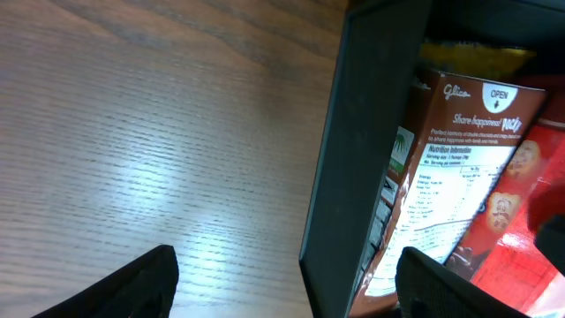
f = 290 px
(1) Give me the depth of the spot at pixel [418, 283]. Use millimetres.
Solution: approx. 79 mm
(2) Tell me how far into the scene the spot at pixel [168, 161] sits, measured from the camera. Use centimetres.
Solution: approx. 18.8 cm
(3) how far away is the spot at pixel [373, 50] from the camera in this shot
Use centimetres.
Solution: approx. 13.0 cm
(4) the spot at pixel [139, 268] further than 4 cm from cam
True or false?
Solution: true
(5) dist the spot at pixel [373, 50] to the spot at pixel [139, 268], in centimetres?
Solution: approx. 12.4 cm
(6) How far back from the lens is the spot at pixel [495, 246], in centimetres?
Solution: approx. 14.3 cm
